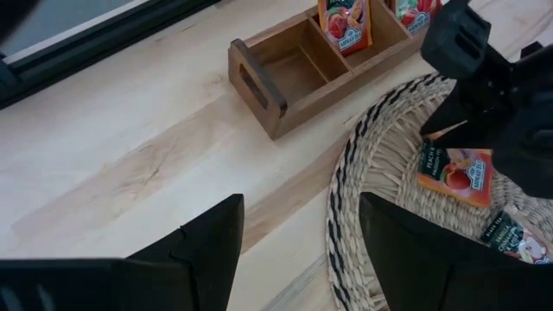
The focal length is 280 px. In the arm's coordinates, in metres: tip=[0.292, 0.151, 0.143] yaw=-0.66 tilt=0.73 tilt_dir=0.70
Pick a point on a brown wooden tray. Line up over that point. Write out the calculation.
Brown wooden tray: at (285, 73)
Where the gripper would land: (260, 237)
Offset right in the picture ≈ 0.019 m
Offset up in the picture ≈ 0.157 m
Picture right, in the arm's axes = (cos(yaw), sin(yaw)) = (cos(-0.66), sin(-0.66)) = (0.790, -0.613)
Picture up, in the arm's axes = (-sin(yaw), cos(yaw)) = (0.613, 0.790)
Move = offset right · picture right + offset up · picture up = 0.019 · (0.790, -0.613) + 0.157 · (0.613, 0.790) = (0.111, 0.112) m
New position = tip + move = (0.292, 0.151) + (0.111, 0.112) = (0.403, 0.263) m
Distance to move = √(0.111² + 0.112²) = 0.158 m
Lined up to begin with (within 0.02 m)? 0.158 ≥ 0.02, so no
